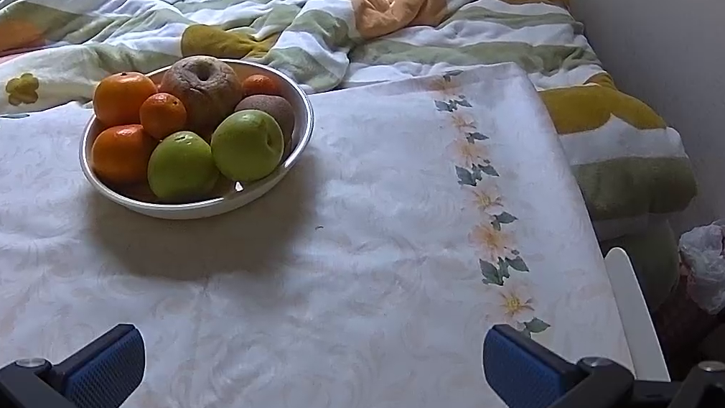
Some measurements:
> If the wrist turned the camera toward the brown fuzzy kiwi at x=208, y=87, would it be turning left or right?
Left.
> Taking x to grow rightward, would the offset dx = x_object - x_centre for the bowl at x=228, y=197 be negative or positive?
Negative.
